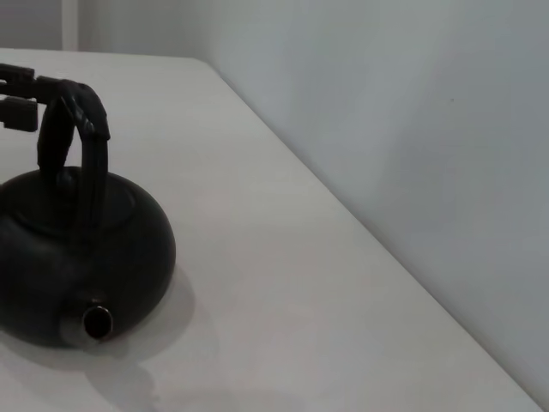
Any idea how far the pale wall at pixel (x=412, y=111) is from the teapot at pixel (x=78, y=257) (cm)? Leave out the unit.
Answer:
31.0
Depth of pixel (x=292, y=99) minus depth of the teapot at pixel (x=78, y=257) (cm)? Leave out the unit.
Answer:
31.9
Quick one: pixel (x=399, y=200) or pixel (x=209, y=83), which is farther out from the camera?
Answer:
pixel (x=209, y=83)
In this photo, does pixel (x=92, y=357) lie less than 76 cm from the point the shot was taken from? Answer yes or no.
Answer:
yes
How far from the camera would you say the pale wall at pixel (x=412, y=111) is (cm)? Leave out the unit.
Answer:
46.6
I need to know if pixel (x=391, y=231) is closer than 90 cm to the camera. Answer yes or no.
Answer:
yes
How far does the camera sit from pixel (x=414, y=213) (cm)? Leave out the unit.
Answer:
48.1
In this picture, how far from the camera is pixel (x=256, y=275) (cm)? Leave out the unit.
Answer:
43.3
